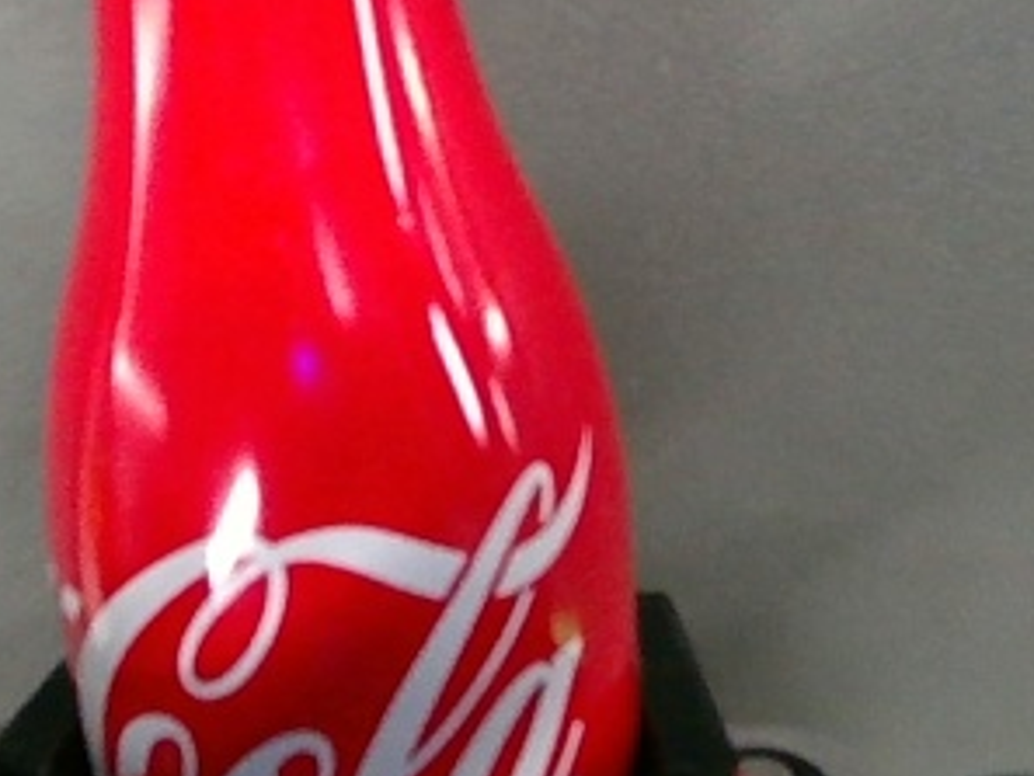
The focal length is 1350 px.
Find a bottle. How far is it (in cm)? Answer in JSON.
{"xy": [342, 506], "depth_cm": 10.2}
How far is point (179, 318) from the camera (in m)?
0.103
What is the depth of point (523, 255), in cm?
11.1
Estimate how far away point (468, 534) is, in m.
0.104
